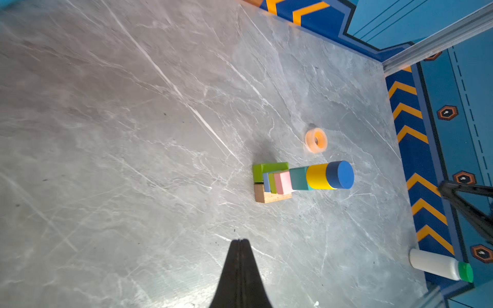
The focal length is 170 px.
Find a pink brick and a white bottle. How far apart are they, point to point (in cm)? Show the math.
Pink brick: pixel (281, 177), depth ≈ 24.9 cm
White bottle: pixel (442, 265), depth ≈ 45.6 cm
Offset across the image ≈ 53.5 cm
Depth offset = 45.6 - 24.9 = 20.7 cm
Straight-line distance = √(offset across the image² + depth offset²) = √(53.5² + 20.7²) = 57.4 cm
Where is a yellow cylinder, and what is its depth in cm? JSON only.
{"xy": [317, 181], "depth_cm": 20.9}
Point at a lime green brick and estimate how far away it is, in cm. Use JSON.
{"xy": [261, 168], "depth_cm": 29.3}
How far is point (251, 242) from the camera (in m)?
0.29
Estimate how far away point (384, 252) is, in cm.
46.0
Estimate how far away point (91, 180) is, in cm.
21.4
